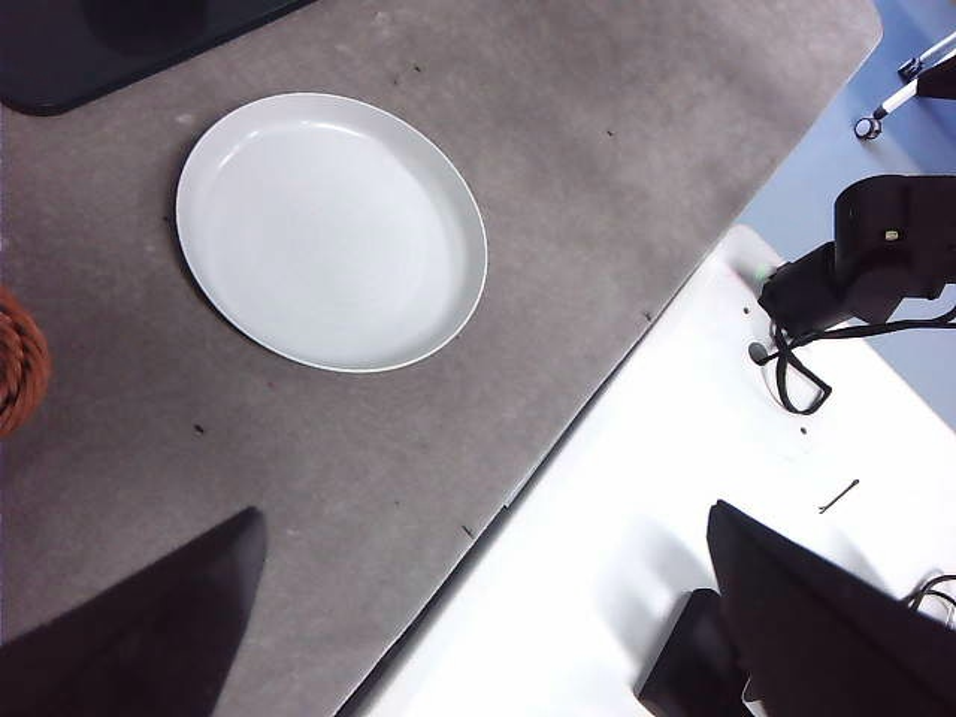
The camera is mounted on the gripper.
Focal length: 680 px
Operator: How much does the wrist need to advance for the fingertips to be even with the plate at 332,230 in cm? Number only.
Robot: 31.8
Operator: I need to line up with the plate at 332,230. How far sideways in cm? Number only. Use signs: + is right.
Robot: -9.9
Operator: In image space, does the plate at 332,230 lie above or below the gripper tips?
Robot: above
